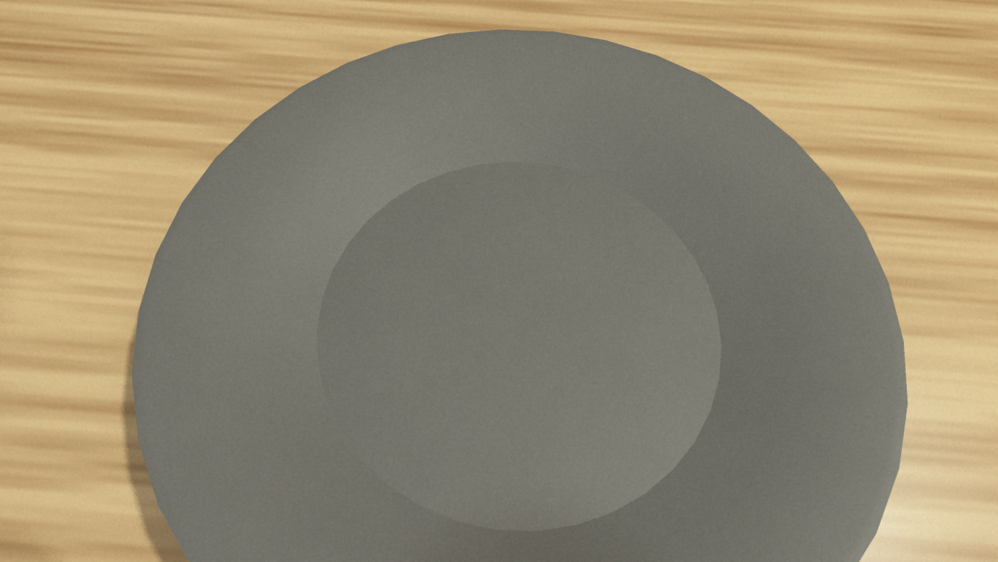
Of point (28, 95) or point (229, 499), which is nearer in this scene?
point (229, 499)

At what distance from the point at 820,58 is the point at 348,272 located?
19.1cm

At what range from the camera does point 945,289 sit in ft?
0.743

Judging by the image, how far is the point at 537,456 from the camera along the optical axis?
19.5 centimetres

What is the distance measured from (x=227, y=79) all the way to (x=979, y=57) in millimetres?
279

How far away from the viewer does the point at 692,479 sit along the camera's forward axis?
191mm

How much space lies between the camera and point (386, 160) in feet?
0.772

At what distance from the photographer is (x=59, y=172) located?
241 millimetres

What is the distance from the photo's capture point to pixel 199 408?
187 mm

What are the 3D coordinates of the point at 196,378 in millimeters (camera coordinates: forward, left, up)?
(191, 79, -25)

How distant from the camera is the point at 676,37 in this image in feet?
0.908

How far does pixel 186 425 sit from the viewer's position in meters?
0.183

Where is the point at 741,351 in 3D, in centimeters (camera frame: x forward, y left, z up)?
(20.8, -6.9, -2.0)

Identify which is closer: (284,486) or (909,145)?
(284,486)

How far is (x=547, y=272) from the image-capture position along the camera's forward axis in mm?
222

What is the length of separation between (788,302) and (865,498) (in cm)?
5.8

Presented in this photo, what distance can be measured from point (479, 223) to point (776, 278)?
0.091 meters

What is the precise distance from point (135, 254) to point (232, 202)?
0.126ft

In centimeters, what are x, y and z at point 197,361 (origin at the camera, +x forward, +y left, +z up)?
(19.3, 8.0, -2.1)

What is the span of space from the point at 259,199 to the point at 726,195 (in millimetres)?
143

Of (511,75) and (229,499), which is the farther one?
(511,75)
